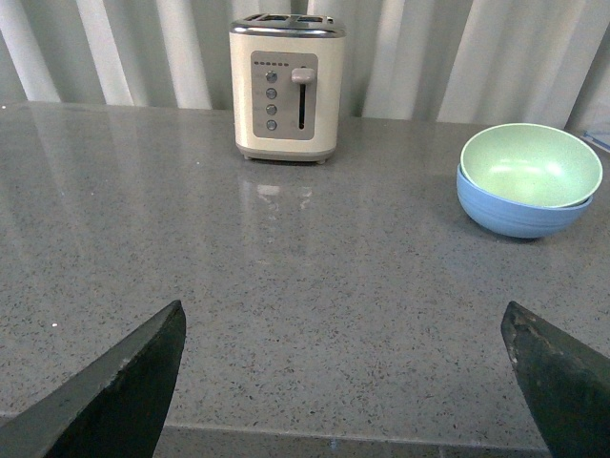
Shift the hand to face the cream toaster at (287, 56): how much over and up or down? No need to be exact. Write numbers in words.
Left by three centimetres, up by three centimetres.
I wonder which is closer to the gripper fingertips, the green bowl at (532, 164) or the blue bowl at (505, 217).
The blue bowl.
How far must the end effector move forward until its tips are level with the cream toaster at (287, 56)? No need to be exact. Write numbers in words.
Forty-three centimetres.
